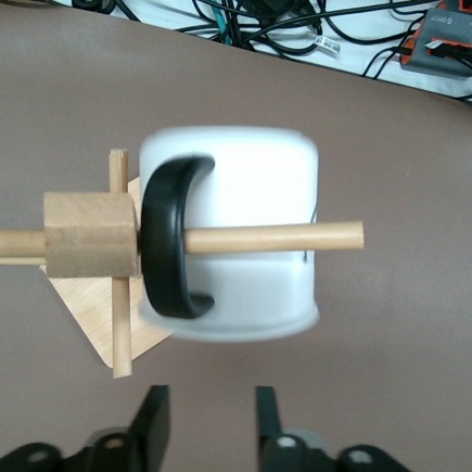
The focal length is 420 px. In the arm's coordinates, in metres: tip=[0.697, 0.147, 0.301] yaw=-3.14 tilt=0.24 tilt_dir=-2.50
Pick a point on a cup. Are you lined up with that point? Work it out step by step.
Cup: pixel (250, 185)
Going straight down, the gripper lands at: (174, 337)
Offset right in the image ≈ 0.019 m
Offset up in the image ≈ 0.097 m
Image right, in the arm's axes = (cos(yaw), sin(yaw)) = (cos(-3.14), sin(-3.14)) = (-1.000, -0.002)
Image up, in the arm's axes = (-sin(yaw), cos(yaw)) = (0.002, -1.000)
Move = offset right × image right + offset up × image up = 0.019 × (-1.000, -0.002) + 0.097 × (0.002, -1.000) = (-0.019, -0.097) m
New position = tip + move = (0.697, 0.147) + (-0.019, -0.097) = (0.678, 0.050) m
Length of the move = √((-0.019)² + (-0.097)²) = 0.099 m
Lined up (within 0.02 m)? 0.099 ≥ 0.02, so no
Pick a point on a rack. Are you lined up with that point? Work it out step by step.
Rack: pixel (90, 236)
Going straight down, the gripper lands at: (174, 337)
Offset right in the image ≈ -0.040 m
Offset up in the image ≈ 0.069 m
Image right, in the arm's axes = (cos(yaw), sin(yaw)) = (cos(-3.14), sin(-3.14)) = (-1.000, -0.002)
Image up, in the arm's axes = (-sin(yaw), cos(yaw)) = (0.002, -1.000)
Move = offset right × image right + offset up × image up = -0.040 × (-1.000, -0.002) + 0.069 × (0.002, -1.000) = (0.040, -0.069) m
New position = tip + move = (0.697, 0.147) + (0.040, -0.069) = (0.737, 0.078) m
Length of the move = √(0.040² + (-0.069)²) = 0.080 m
Lined up (within 0.02 m)? 0.080 ≥ 0.02, so no
